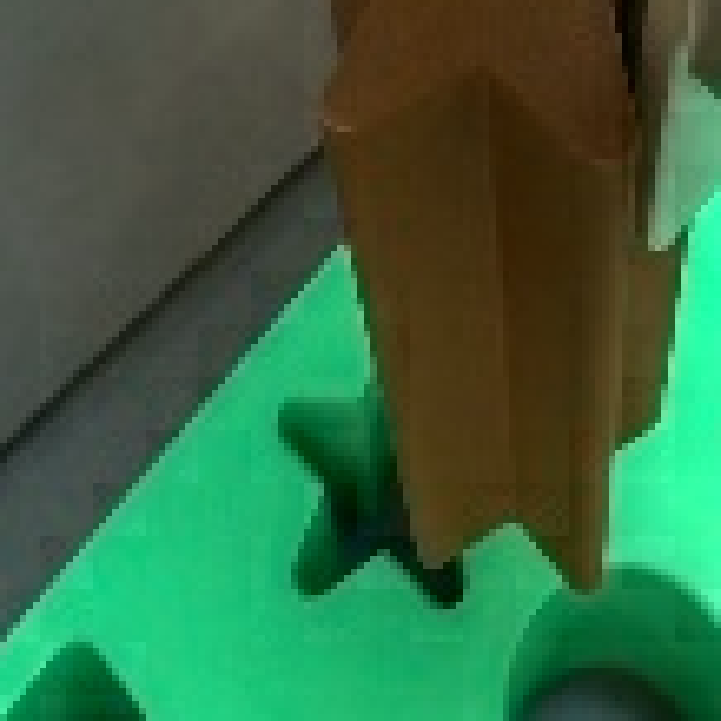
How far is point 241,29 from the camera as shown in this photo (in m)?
0.330

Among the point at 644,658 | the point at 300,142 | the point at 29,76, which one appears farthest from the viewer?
the point at 300,142

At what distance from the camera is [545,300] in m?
0.132

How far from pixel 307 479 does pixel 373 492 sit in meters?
0.033

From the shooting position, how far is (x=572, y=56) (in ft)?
0.386

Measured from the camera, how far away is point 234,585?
0.239 meters

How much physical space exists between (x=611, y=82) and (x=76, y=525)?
0.226 m

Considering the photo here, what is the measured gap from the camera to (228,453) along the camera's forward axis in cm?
25.2

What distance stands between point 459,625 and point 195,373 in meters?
0.123

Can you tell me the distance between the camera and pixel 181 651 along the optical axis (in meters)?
0.234

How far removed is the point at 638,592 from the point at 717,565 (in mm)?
19

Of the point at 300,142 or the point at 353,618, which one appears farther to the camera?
the point at 300,142

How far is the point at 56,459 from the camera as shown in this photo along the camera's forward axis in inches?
12.39

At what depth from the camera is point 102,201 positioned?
1.038 ft

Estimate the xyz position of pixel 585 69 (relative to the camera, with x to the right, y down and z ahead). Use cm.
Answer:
(2.6, -2.5, 11.7)

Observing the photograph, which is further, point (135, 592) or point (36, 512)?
point (36, 512)

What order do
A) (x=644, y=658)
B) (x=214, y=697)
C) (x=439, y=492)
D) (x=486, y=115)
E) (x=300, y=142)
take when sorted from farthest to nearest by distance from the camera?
(x=300, y=142) > (x=644, y=658) > (x=214, y=697) > (x=439, y=492) > (x=486, y=115)

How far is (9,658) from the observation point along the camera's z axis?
23.8 cm

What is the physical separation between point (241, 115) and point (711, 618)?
0.188 metres

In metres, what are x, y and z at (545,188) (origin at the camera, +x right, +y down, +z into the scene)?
(0.022, -0.015, 0.120)

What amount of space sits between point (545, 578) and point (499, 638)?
0.015 meters

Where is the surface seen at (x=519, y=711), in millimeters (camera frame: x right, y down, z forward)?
(39, 64, 252)

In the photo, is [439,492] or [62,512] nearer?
[439,492]
